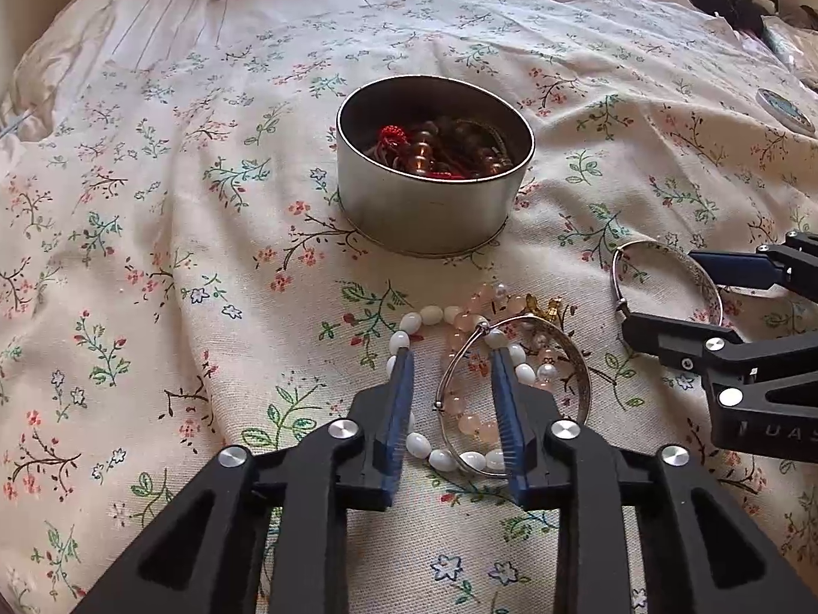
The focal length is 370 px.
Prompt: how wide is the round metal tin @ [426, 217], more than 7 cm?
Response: Yes

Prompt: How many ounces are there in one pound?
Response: 16 ounces

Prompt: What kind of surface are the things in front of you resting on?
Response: They are resting on a cream-coloured cloth with a small floral print.

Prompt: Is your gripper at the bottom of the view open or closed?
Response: It is open.

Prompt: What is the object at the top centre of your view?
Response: It is a round, open silver metal container with beaded items inside.

